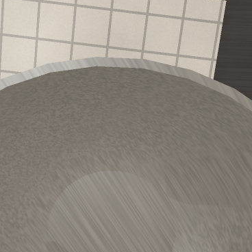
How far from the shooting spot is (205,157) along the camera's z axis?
0.428 feet

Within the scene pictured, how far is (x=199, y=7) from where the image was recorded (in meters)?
0.147

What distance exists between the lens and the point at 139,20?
0.146 m

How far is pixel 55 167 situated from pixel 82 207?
2.9cm

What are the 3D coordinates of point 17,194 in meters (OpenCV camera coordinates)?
(-0.060, 0.038, 0.139)

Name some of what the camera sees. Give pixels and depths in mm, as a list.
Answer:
- bowl (112,198): 150 mm

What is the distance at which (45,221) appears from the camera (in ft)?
0.491

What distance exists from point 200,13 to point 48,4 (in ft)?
0.271

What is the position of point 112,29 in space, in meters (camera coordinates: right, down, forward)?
(-0.008, -0.052, 0.146)

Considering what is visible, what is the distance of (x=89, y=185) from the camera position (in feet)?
0.489

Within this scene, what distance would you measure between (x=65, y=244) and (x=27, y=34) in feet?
0.402

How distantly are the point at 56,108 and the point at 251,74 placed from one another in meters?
0.111

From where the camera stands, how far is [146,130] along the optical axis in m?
0.132

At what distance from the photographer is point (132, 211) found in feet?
0.497

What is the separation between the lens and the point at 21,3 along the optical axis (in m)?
0.143
